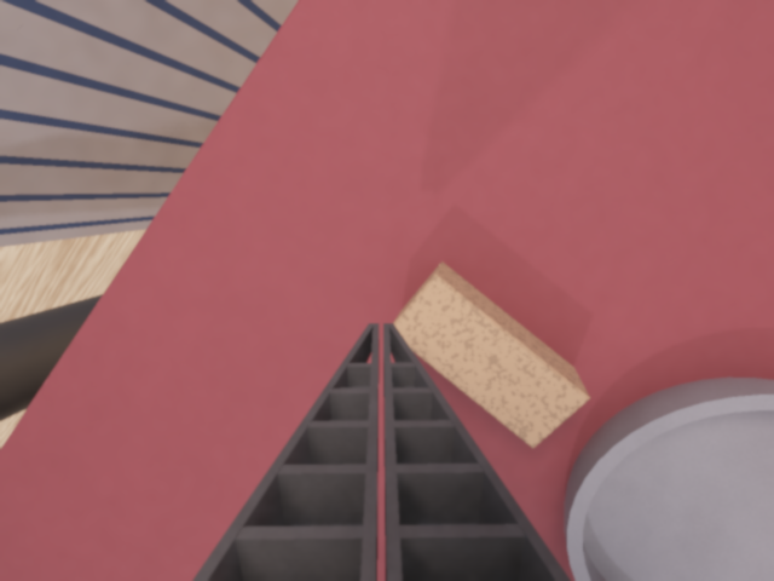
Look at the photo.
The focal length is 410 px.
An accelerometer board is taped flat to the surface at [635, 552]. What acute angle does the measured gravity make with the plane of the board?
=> 90°
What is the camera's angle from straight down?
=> 19°
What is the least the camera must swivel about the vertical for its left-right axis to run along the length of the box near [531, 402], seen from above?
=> 37°
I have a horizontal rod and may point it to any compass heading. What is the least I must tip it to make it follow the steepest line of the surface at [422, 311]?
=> 0°
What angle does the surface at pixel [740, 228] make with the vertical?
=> 90°
